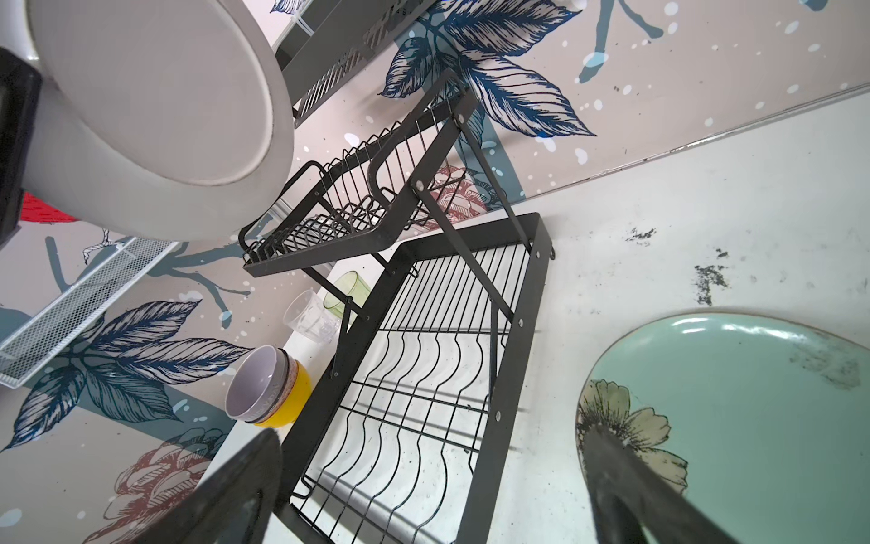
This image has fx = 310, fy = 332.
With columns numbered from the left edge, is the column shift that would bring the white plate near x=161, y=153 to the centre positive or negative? positive
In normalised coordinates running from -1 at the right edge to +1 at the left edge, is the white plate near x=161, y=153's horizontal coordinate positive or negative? positive
